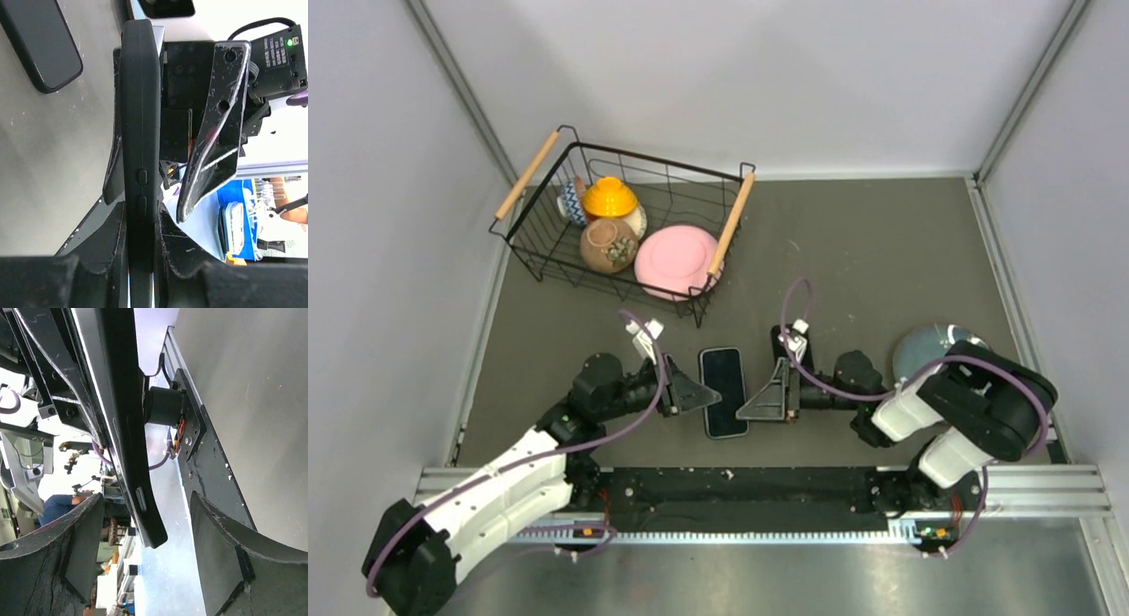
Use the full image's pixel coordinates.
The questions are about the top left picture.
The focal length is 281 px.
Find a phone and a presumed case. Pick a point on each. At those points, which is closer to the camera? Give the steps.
Phone: at (141, 129), depth ≈ 8.9 cm
Presumed case: at (39, 39), depth ≈ 26.0 cm
Depths: 8.9 < 26.0
Answer: phone
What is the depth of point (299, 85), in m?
0.253
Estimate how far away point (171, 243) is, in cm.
8.8
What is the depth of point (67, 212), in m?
0.294
